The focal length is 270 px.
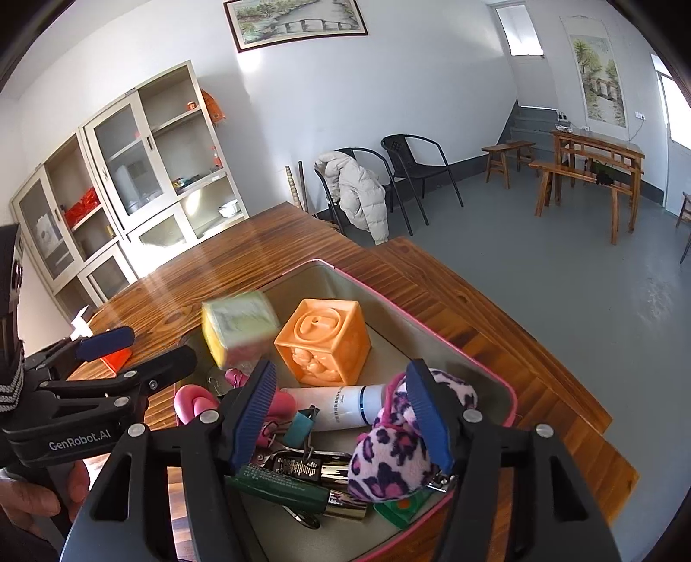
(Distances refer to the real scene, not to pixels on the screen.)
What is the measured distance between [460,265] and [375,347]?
4.878ft

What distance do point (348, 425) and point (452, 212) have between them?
2332 mm

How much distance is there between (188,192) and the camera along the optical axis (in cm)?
139.2

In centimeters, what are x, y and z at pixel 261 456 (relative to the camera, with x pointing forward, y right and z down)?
(15.4, -5.4, 11.1)

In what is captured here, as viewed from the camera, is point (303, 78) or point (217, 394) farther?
point (303, 78)

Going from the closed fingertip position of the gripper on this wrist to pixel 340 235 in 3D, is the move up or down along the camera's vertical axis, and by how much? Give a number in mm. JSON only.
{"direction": "up", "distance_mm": 144}

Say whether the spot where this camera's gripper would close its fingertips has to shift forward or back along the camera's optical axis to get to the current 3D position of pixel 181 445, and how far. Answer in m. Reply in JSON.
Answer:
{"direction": "back", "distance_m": 0.072}

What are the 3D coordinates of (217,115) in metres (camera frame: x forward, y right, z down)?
(1.279, -0.783, -1.151)

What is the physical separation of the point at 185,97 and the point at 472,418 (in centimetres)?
220.2

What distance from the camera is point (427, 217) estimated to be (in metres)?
2.160

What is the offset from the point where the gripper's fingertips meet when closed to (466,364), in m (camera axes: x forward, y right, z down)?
(0.012, 0.074, 0.004)

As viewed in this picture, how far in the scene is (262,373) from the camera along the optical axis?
3.86 inches

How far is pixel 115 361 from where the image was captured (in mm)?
319

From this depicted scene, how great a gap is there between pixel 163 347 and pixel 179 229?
1.465m

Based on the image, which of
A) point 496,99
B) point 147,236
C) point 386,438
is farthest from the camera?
point 496,99

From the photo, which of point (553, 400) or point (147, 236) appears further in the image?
point (147, 236)

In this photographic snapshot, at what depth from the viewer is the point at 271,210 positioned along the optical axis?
789 mm

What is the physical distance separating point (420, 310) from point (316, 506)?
0.206 metres

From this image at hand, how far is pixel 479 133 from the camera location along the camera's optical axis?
8.472ft

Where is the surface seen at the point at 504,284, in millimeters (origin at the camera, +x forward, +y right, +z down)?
(1280, 922, -62)

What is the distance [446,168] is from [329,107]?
115.3cm

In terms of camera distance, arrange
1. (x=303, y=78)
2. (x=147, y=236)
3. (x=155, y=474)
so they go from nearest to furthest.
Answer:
(x=155, y=474) < (x=147, y=236) < (x=303, y=78)

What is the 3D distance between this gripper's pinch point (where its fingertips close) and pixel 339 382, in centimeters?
8.3

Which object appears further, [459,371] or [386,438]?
[459,371]

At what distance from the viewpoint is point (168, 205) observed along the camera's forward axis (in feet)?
4.420

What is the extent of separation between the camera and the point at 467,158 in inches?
105.03

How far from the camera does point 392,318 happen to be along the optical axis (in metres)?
0.205
